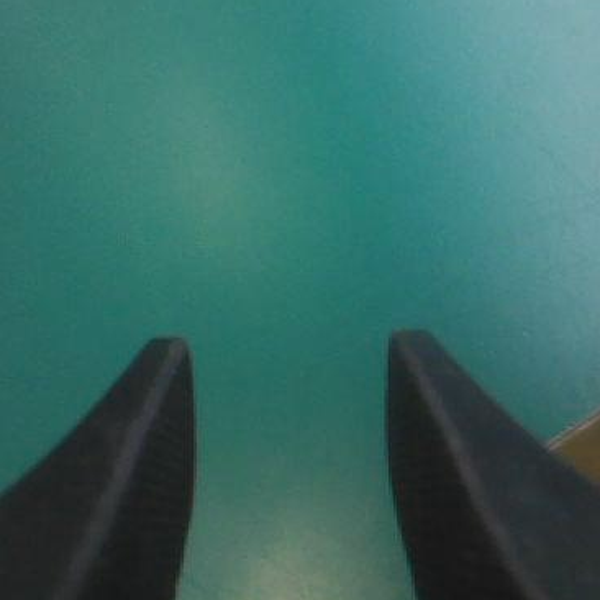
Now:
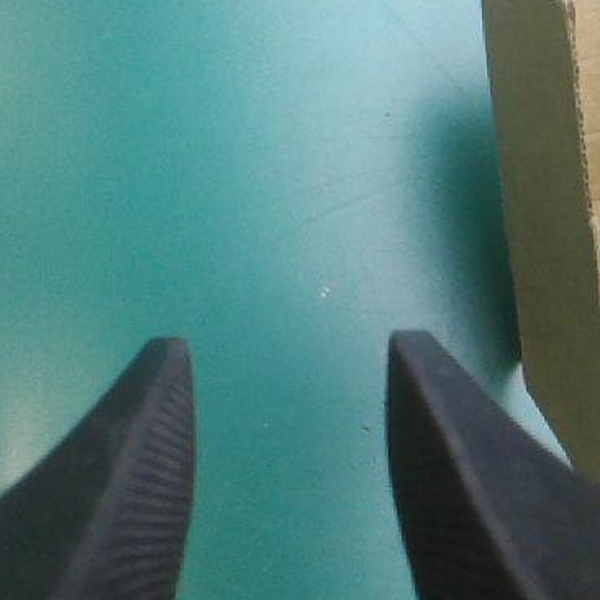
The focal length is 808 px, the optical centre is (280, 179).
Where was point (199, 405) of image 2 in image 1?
[350, 474]
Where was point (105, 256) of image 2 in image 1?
[260, 344]
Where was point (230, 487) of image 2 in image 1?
[385, 552]
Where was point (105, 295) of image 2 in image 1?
[263, 378]
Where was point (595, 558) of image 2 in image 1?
on the gripper
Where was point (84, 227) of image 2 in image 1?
[241, 320]
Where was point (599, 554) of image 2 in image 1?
on the gripper
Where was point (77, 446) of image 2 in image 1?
on the gripper
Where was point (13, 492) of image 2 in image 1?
on the gripper
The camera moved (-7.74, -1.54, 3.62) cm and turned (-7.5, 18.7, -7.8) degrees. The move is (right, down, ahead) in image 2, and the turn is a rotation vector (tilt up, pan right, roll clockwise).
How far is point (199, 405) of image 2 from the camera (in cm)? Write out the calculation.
Same point in image 1: (350, 474)
Lens distortion: small
Corrected for the turn = (350, 474) rotated by (7.5, -18.7, 7.8) degrees = (51, 355)
Shift in x = 51 - 199 = -148 px
Pixels from centre = 51 - 280 = -229 px
Depth = (focal length × move right - pixels from centre × move ahead) / shift = (808 × (-7.74) - (-229) × 3.62) / (-148) = (-6253.92 - (-828.98)) / (-148) = -5424.94 / (-148) = 36.7 cm
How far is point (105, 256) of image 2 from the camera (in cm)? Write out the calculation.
Same point in image 1: (260, 344)
Lens distortion: small
Corrected for the turn = (260, 344) rotated by (7.5, -18.7, 7.8) degrees = (-29, 220)
Shift in x = -29 - 105 = -134 px
Pixels from centre = -29 - 280 = -309 px
Depth = (focal length × move right - pixels from centre × move ahead) / shift = (808 × (-7.74) - (-309) × 3.62) / (-134) = (-6253.92 - (-1118.58)) / (-134) = -5135.34 / (-134) = 38.3 cm
